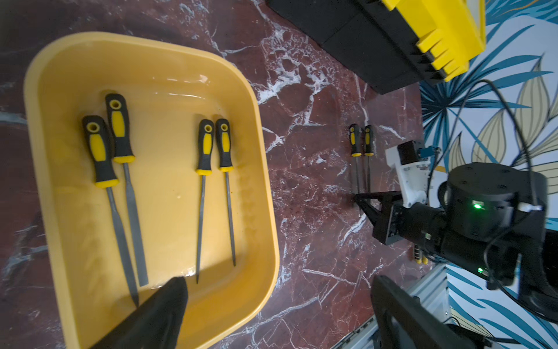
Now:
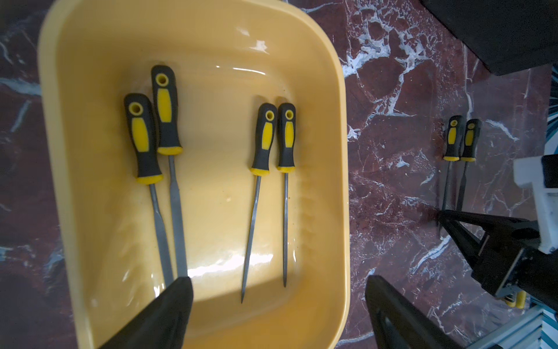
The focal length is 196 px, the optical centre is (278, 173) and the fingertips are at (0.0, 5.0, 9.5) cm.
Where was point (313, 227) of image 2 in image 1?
[252, 211]
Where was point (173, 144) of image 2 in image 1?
[127, 154]
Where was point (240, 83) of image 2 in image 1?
[181, 105]
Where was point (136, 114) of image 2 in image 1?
[93, 131]
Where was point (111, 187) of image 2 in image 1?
[71, 191]
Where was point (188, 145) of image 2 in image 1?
[140, 154]
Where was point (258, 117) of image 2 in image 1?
[199, 130]
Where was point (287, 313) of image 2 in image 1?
[237, 284]
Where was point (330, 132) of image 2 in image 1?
[252, 136]
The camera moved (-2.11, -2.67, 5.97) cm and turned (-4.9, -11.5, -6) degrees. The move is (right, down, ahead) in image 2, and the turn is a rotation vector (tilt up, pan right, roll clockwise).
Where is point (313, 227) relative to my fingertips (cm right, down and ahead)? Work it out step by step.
Match in image 1: (252, 211)
Lens distortion: small
With the camera's turn undone = (252, 211) rotated by (4.9, 11.5, 6) degrees = (289, 193)
Disparity in y = 193 − 227 = -34 px
Pixels from centre = 193 − 173 = 20 px
Depth = (focal length × move down − pixels from centre × move ahead) ÷ disparity = (196 × (-2.67) − 20 × 5.97) ÷ (-34) = (-523.32 − 119.4) ÷ (-34) = -642.72 ÷ (-34) = 18.9 cm
Right of the camera ≈ 3.4 cm
Down from the camera ≈ 4.8 cm
From the fingertips = (right, down, depth) − fingertips = (3.4, 4.8, 18.9) − (0.0, 5.0, 9.5) = (3.4, -0.2, 9.4) cm
If I closed now, would that point be between the fingertips? no
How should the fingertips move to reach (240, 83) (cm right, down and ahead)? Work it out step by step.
Match in image 1: (181, 105)
Lens distortion: small
With the camera's turn undone = (181, 105) rotated by (4.9, 11.5, 6) degrees = (232, 84)
Disparity in x = 232 − 240 = -8 px, too small to triangulate
Estimated depth ≈ 17.5 cm
Right of the camera ≈ -3.4 cm
Down from the camera ≈ -7.6 cm
From the fingertips = (right, down, depth) − fingertips = (-3.4, -7.6, 17.5) − (0.0, 5.0, 9.5) = (-3.4, -12.6, 8.0) cm
If I closed now, would that point be between the fingertips? no
